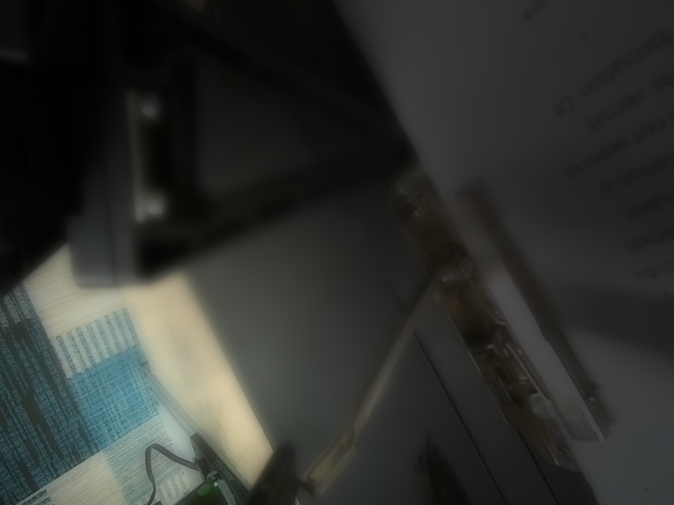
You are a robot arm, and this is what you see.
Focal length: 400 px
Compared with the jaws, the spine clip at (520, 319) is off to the right.
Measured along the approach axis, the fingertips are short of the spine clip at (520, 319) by 32 mm.
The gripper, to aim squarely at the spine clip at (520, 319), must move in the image up.
